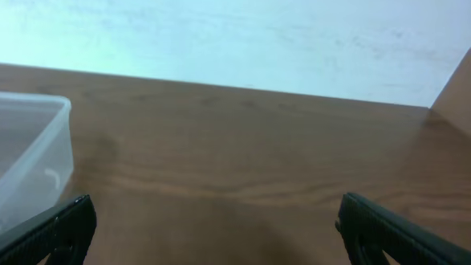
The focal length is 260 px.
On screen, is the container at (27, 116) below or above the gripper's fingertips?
Above.

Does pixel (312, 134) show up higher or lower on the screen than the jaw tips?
Higher.

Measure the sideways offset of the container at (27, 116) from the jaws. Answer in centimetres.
Left by 21.6 centimetres.

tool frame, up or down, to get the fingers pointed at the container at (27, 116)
Down.

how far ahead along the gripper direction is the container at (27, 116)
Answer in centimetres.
Approx. 20.2 centimetres.

